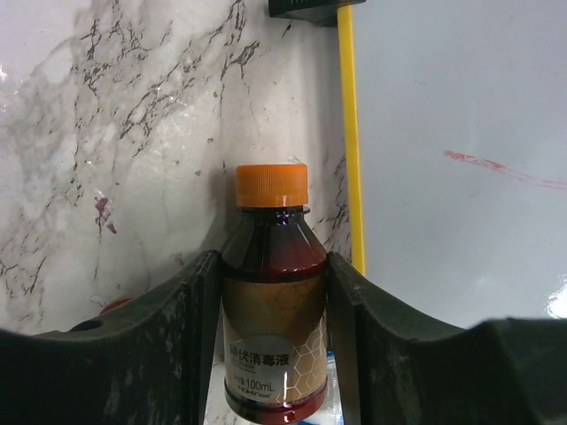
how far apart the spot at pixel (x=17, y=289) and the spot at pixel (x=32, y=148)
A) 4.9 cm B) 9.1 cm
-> A) 4.9 cm
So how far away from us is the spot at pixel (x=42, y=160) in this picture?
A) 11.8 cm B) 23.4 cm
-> A) 11.8 cm
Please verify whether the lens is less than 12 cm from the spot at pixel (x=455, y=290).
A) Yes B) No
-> B) No
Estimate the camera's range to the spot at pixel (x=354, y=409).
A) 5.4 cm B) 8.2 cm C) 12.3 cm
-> B) 8.2 cm
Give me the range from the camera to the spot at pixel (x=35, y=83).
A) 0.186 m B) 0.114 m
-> B) 0.114 m
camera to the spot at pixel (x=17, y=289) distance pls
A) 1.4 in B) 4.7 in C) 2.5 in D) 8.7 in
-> B) 4.7 in
